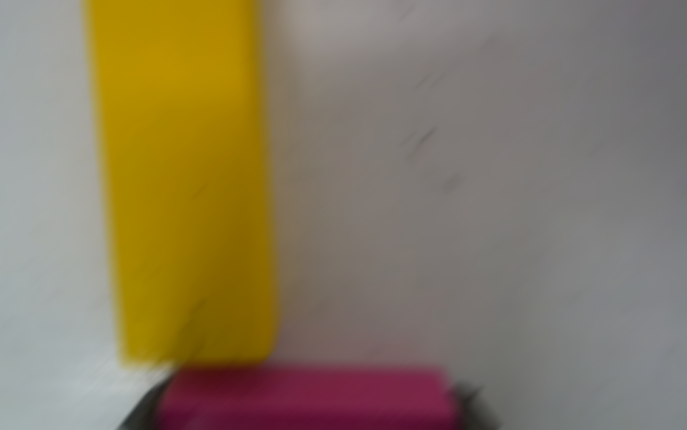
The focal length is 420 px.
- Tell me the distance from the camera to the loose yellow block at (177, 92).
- Approximately 7.1 centimeters
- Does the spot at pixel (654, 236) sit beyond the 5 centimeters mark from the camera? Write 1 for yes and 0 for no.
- 1
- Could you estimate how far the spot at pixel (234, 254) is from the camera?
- Approximately 7.8 centimeters
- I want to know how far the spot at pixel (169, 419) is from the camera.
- Approximately 8.0 centimeters
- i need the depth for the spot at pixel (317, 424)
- Approximately 8.1 centimeters
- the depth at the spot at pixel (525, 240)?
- Approximately 9.5 centimeters
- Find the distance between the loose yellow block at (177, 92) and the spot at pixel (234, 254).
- Approximately 3.0 centimeters
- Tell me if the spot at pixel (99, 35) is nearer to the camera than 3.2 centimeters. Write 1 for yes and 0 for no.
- 0
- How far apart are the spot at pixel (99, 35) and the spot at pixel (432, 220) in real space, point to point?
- Approximately 7.4 centimeters
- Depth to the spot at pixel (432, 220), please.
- Approximately 9.3 centimeters
